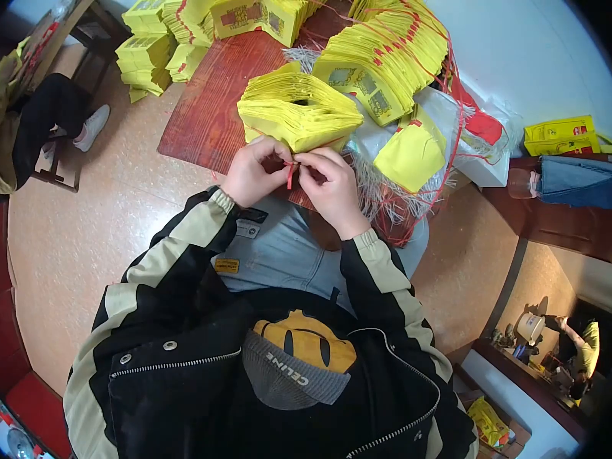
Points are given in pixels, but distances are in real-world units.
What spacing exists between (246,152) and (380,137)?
0.307m

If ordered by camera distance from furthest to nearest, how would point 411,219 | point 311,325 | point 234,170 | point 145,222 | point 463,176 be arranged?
point 145,222, point 463,176, point 411,219, point 234,170, point 311,325

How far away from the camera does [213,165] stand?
1.417ft

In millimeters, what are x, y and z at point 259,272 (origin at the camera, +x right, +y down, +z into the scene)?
(-88, 82, 437)

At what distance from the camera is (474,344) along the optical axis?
44.02 inches

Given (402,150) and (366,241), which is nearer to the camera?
(366,241)

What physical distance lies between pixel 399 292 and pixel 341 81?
42.0cm

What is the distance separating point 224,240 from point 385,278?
0.256 meters

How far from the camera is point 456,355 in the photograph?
1114mm

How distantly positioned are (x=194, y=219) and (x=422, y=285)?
1.096 metres

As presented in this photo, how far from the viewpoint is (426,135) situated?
0.414 meters

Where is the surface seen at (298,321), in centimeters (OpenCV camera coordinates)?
(-1.0, 12.9, 31.2)

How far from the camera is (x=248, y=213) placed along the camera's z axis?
45.5cm

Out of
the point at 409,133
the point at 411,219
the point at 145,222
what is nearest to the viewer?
the point at 409,133

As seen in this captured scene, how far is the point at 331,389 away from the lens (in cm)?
20.5

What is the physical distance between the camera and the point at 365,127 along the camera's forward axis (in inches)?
18.33

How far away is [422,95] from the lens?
0.457m

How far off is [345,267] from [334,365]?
0.195m

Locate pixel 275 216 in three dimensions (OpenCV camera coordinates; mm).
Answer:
(-60, -25, 467)

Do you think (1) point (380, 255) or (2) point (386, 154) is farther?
(2) point (386, 154)

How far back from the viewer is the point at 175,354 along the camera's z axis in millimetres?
159

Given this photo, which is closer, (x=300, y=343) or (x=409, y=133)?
(x=300, y=343)

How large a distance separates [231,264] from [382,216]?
0.329 meters
